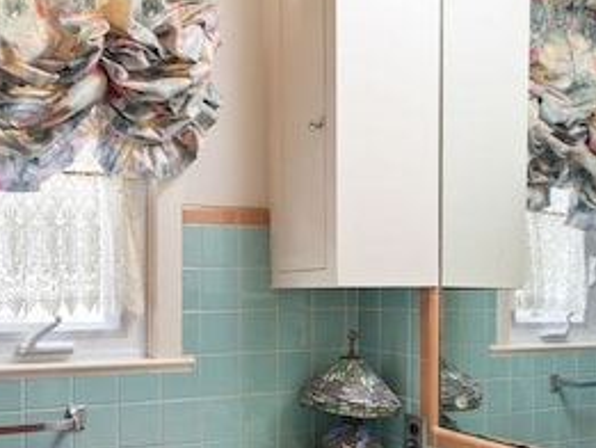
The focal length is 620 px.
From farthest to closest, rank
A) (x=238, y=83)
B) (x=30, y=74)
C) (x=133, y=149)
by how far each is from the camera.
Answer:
(x=238, y=83) > (x=133, y=149) > (x=30, y=74)

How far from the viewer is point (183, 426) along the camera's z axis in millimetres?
1566

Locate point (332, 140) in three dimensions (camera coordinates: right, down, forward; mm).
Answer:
(64, -186, 1533)

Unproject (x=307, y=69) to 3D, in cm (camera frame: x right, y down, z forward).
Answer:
(0, -37, 164)

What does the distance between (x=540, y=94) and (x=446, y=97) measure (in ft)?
0.71

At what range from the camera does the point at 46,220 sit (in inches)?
58.2

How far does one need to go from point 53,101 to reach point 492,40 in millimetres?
1047

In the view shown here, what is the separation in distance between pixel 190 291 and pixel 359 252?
458mm

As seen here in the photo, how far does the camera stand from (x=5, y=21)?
4.17 ft

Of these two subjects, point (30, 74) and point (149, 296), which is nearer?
point (30, 74)

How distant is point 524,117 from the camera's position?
1.58 metres

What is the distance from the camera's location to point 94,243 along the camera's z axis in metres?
1.55

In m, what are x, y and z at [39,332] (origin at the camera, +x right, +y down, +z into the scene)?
(-0.65, 0.27, 1.43)

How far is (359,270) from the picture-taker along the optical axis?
1.52 m

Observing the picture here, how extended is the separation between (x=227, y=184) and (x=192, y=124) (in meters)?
0.22

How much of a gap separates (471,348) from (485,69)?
2.24ft

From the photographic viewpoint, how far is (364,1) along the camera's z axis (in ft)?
5.23

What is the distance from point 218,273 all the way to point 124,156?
1.34 feet

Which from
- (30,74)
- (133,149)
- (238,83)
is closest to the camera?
(30,74)

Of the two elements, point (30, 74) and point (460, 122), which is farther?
point (460, 122)

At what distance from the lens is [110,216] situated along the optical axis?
1577 millimetres

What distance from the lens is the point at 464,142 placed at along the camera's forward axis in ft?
5.49
